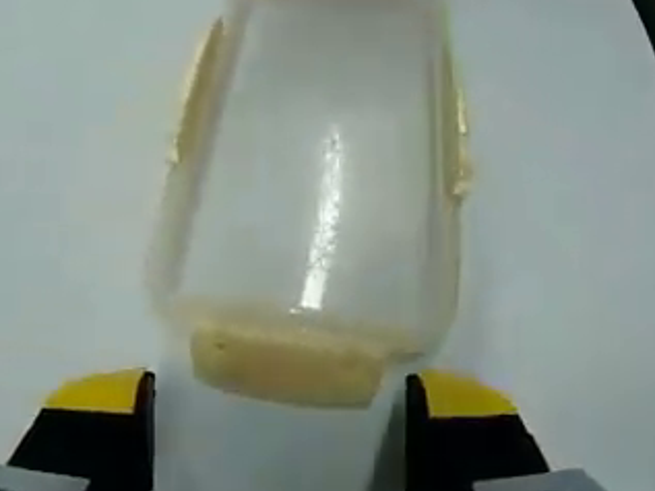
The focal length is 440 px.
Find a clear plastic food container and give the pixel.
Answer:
(323,170)

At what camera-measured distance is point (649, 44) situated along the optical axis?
0.202 metres

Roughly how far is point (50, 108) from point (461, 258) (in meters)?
0.201

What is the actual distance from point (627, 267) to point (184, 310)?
183 millimetres

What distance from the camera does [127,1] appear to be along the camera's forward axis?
0.199 metres

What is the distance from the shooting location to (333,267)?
0.158m

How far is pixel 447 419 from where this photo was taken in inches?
3.59

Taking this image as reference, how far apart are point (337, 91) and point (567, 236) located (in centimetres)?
11.7

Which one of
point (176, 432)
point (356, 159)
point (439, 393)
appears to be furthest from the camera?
point (356, 159)

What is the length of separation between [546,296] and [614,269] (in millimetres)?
39

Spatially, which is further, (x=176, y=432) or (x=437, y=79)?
(x=437, y=79)

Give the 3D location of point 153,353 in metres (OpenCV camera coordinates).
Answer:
(-0.061, 0.041, 0.147)

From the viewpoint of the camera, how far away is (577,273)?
15.9cm

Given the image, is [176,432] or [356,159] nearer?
[176,432]

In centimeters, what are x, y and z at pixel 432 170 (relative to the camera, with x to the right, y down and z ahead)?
(4.2, -2.9, 17.0)

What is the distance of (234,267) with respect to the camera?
0.515ft

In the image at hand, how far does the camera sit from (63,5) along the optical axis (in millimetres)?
200

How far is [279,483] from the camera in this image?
5.32 inches
